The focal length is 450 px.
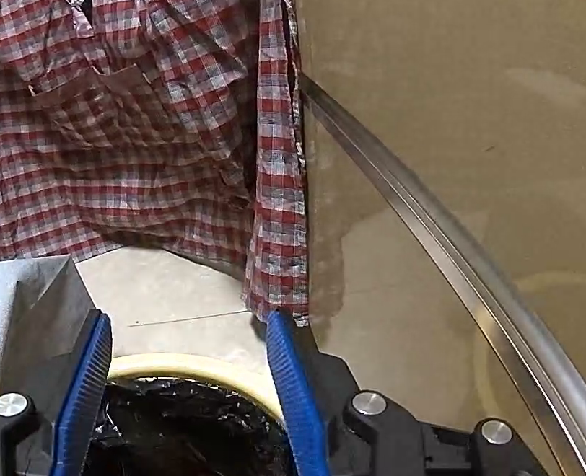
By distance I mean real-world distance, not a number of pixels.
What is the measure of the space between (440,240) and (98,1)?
0.636 meters

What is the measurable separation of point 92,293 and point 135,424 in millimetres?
587

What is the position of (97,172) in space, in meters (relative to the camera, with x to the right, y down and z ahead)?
(-0.402, -0.136, 0.850)

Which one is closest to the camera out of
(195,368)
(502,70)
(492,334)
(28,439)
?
(28,439)

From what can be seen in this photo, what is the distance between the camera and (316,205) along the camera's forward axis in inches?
20.28

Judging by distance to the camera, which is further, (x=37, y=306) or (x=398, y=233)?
(x=37, y=306)

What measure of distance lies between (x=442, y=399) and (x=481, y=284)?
0.095m

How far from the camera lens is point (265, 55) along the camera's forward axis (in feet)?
1.660

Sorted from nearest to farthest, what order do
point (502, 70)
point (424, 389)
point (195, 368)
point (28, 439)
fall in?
point (28, 439)
point (502, 70)
point (424, 389)
point (195, 368)

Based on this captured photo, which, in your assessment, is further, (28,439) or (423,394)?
(423,394)

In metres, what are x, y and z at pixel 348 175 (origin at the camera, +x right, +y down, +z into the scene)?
(0.051, -0.055, 0.396)

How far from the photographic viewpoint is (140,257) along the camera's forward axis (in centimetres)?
91.9

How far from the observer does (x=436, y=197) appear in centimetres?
25.3

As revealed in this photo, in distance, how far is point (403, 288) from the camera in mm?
316

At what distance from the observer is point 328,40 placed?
370 millimetres

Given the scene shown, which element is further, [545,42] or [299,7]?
[299,7]

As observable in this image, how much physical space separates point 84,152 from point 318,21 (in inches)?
24.79

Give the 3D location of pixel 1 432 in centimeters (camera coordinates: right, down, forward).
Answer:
(-4.8, 3.6, 6.0)

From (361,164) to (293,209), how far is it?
0.210 m

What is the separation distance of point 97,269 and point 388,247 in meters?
0.749

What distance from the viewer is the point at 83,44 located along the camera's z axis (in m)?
0.664

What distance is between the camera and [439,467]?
73 millimetres

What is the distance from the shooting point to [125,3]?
1.843 feet
